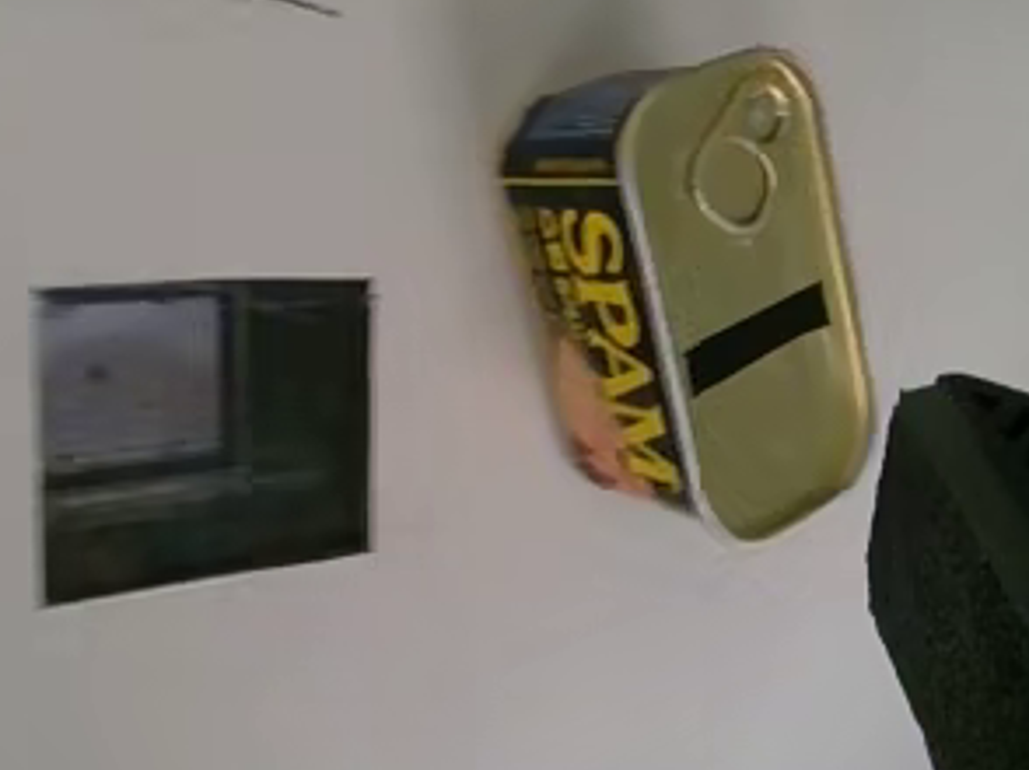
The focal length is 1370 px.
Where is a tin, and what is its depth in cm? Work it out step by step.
Location: (673, 208)
Opposite edges: (644, 72), (747, 537)
Apparent size = sqrt((747 - 644)^2 + (537 - 72)^2) = 476 px
True size ≈ 9.7 cm
Distance from the camera = focal length * true size / apparent size = 1370 * 9.7 / 476 = 27.9 cm
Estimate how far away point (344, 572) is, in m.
0.291
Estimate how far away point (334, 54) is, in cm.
27.8
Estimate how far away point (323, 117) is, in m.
0.278
